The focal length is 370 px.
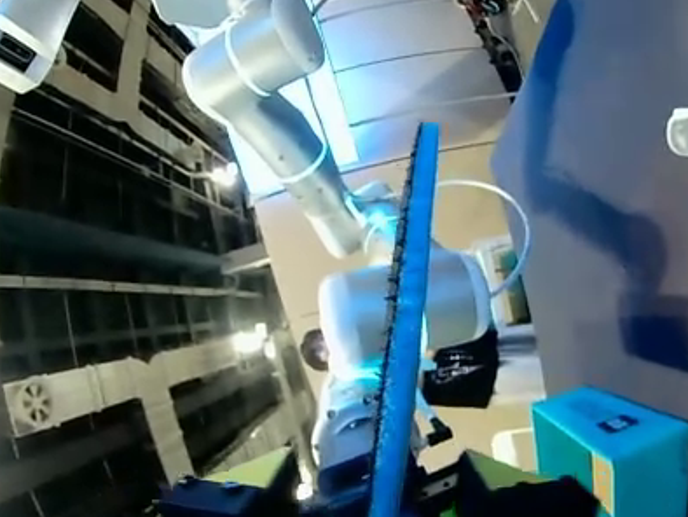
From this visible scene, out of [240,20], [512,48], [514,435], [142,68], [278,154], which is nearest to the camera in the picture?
[240,20]

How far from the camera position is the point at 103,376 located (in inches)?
147.13

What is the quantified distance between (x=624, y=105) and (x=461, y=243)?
71.42 inches

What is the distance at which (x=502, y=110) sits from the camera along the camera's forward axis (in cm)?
217.0

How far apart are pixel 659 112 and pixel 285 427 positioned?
754.3 cm

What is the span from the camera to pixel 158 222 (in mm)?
5280

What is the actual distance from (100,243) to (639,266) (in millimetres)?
5269

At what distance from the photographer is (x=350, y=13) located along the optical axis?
94.85 inches

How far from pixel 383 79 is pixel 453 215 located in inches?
41.72

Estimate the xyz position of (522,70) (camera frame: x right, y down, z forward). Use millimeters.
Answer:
(1124, -1292, 2013)

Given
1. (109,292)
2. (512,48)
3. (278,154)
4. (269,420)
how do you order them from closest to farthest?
(278,154), (512,48), (109,292), (269,420)

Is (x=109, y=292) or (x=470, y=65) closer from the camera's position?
(x=470, y=65)

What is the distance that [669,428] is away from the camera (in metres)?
0.297

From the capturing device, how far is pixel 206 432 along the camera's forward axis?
200.89 inches

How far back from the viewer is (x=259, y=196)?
7.469 ft

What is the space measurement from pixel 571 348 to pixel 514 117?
0.545 m

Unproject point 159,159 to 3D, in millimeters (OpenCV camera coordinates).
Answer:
(-3082, -1731, 5509)

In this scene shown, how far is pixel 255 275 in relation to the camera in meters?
7.185

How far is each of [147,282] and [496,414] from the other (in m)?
4.825

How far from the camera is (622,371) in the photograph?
0.471 metres

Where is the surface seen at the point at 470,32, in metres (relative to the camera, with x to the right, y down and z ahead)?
(0.888, -1.758, 2.308)

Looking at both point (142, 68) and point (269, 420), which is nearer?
point (142, 68)
